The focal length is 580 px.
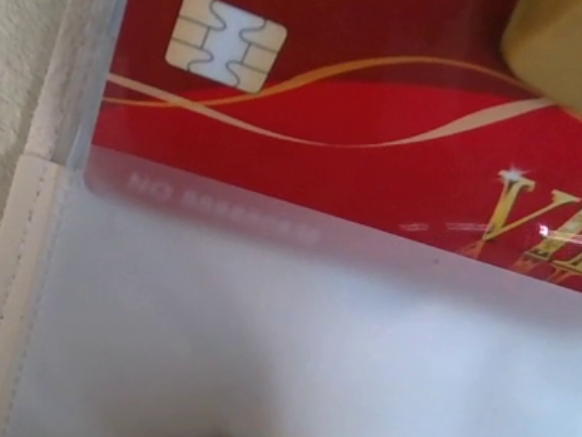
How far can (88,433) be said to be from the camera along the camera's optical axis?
85 millimetres

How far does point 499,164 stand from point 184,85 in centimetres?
4.0

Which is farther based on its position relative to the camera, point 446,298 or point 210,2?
point 446,298

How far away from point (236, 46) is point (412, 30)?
1.8cm

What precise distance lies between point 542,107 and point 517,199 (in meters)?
0.014

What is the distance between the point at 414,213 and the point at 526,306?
1.23 inches

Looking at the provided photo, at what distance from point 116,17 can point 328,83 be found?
30 millimetres

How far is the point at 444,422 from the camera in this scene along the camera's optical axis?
100mm

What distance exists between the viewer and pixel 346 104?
7.0 cm

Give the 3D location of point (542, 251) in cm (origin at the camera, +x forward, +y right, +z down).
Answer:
(8.8, 3.6, 0.5)

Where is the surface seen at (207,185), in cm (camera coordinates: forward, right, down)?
(8.1, -1.2, -0.5)

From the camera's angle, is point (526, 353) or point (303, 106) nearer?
point (303, 106)

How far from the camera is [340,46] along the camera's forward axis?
0.213 feet

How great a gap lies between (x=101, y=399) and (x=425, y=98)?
2.45 inches

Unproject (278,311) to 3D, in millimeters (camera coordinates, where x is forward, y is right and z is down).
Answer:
(88, -2, 14)

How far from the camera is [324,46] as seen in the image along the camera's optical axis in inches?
2.55

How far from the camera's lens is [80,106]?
0.251 ft

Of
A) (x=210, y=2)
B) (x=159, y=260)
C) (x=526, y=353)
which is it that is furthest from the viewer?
(x=526, y=353)

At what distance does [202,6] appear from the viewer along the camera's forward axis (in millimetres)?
61

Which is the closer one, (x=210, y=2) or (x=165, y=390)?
(x=210, y=2)

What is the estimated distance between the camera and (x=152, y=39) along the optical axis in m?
0.063

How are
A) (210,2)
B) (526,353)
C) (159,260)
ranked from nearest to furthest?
(210,2), (159,260), (526,353)

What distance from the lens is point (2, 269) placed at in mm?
77
